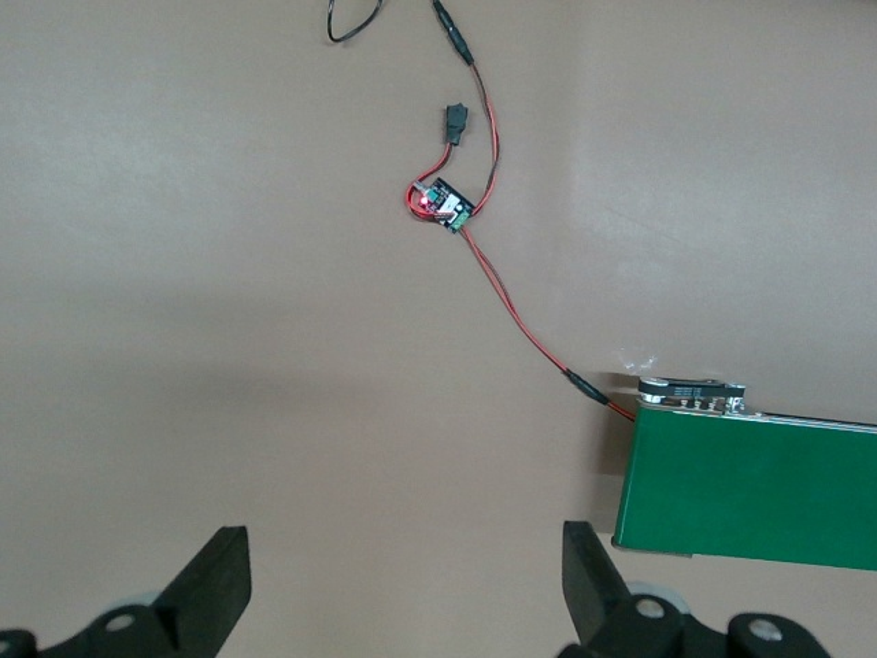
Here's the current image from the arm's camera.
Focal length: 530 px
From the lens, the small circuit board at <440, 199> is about 53.8 centimetres away.
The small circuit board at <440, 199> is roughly 3.5 centimetres across.
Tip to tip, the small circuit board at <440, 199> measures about 5.1 centimetres.
